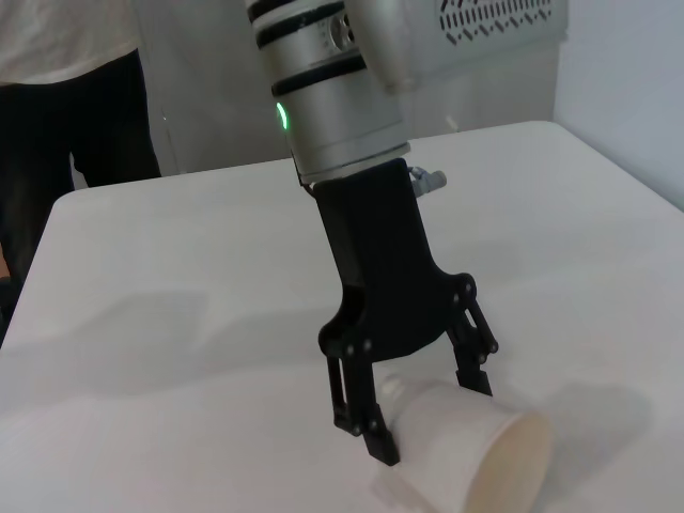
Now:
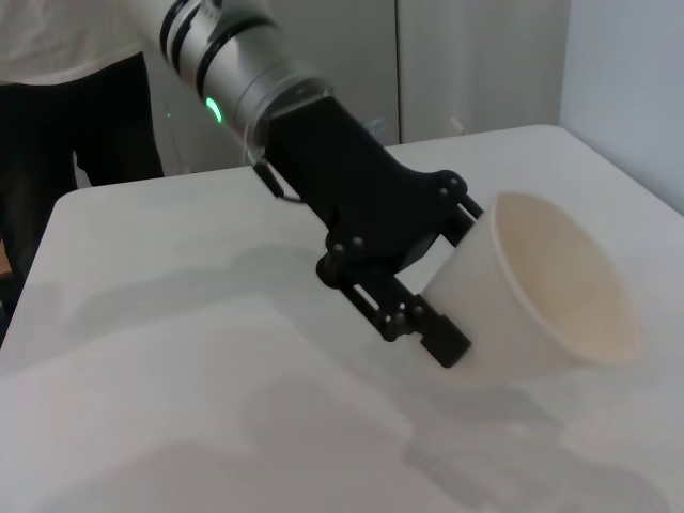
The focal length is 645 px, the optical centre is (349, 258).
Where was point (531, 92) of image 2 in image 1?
[527, 89]
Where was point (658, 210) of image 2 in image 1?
[655, 204]
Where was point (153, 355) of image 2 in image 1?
[154, 355]
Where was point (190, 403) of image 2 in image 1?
[192, 402]
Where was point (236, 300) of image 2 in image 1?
[236, 300]
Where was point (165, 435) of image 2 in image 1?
[167, 434]
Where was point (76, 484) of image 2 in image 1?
[80, 484]
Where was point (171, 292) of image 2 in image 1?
[171, 292]
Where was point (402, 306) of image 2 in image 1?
moved
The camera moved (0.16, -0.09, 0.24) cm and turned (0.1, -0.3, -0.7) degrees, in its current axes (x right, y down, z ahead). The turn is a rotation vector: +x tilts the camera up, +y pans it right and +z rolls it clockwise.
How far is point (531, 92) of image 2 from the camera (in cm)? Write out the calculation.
Same point in image 1: (527, 89)
Lens distortion: small
Without the rotation = (527, 89) rotated by (-0.1, 0.3, 0.7) degrees = (533, 92)
Shift in x = 533 - 531 = 2 px, too small to triangulate
Estimated depth: about 114.4 cm
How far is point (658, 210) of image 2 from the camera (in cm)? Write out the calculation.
Same point in image 1: (655, 204)
Lens distortion: small
Without the rotation = (655, 204) rotated by (-0.1, 0.3, 0.7) degrees = (660, 209)
Shift in x = 660 - 658 = 2 px, too small to triangulate
Estimated depth: about 64.1 cm
